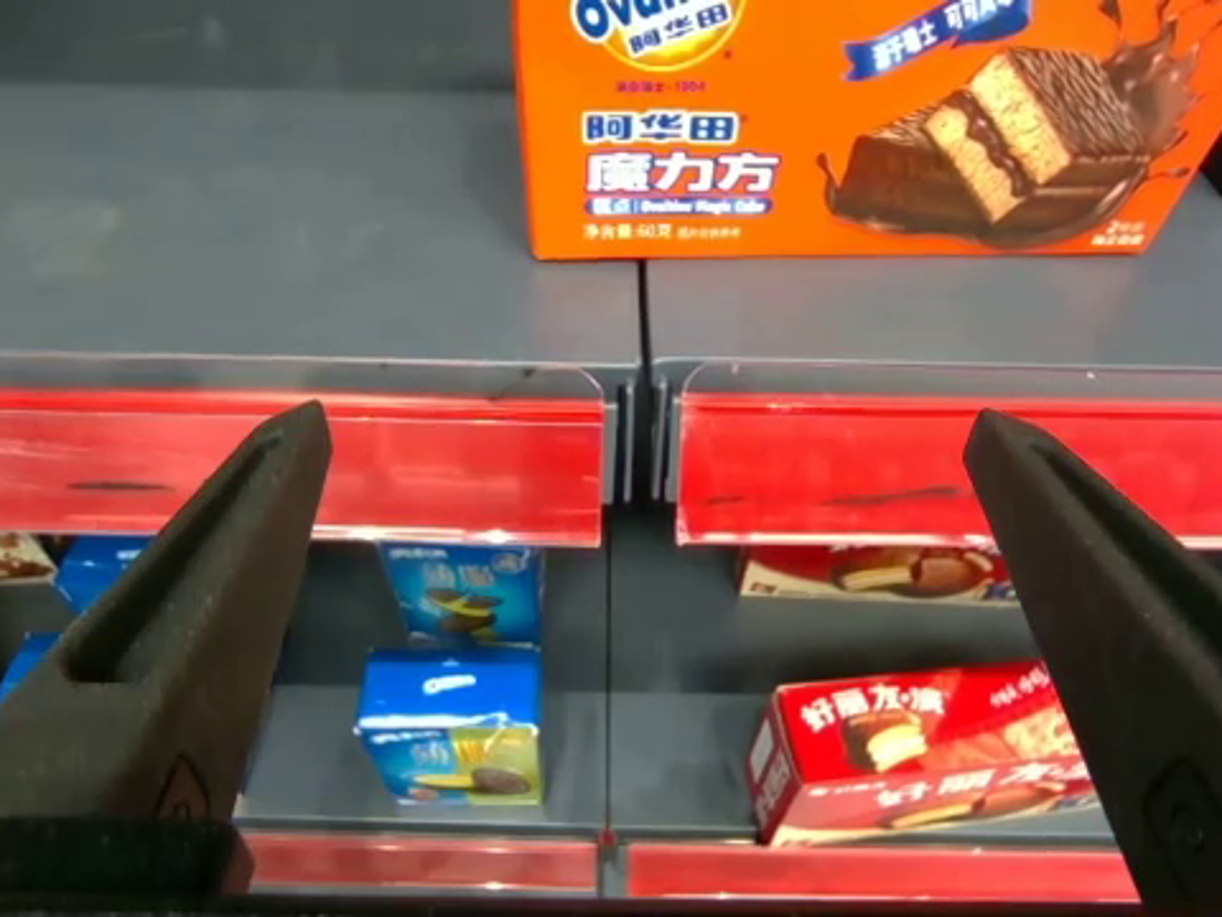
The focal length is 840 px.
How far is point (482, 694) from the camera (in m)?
0.449
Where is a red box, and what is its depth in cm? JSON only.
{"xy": [922, 750], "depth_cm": 45.2}
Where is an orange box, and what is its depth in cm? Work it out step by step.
Pixel: (747, 126)
Edge pixels: (523, 129), (1220, 129)
Apparent size = 1220 - 523 = 697 px
Actual size ~ 17.4 cm
Depth = focal length * actual size / apparent size = 840 * 17.4 / 697 = 21.0 cm
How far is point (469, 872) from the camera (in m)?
0.530
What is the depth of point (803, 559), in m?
0.586
